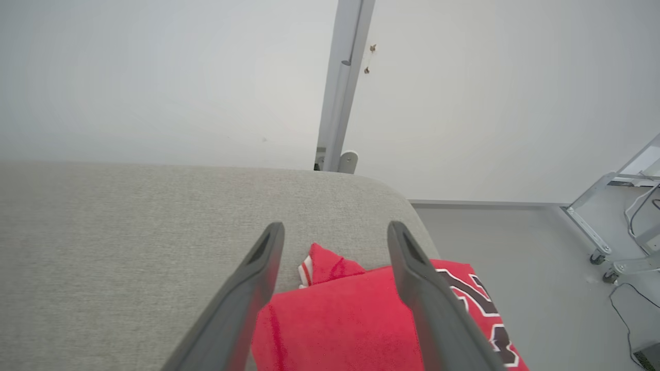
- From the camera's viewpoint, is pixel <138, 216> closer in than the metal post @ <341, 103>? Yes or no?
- Yes
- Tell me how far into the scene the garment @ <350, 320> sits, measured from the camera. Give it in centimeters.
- 19.2 cm
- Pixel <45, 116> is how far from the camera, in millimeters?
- 375 mm
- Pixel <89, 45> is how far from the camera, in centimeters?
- 33.1 cm
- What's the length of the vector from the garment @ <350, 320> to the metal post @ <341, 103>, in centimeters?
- 46.7 cm
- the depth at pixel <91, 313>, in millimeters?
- 196 mm
